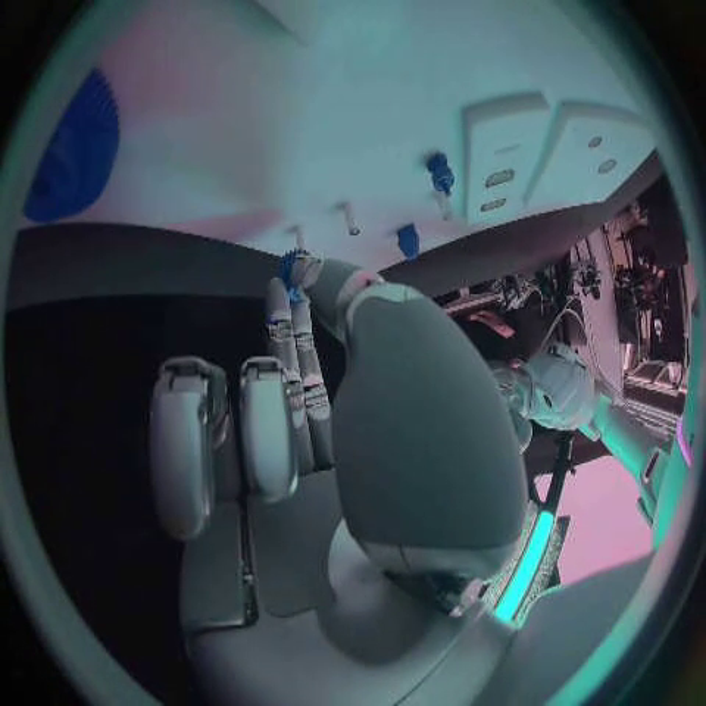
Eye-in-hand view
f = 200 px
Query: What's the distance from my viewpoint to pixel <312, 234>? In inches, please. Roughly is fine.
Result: 6 in
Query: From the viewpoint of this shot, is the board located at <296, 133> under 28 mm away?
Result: No
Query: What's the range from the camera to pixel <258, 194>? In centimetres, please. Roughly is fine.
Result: 10 cm
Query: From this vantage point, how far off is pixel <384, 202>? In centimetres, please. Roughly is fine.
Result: 13 cm
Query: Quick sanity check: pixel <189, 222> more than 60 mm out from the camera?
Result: Yes
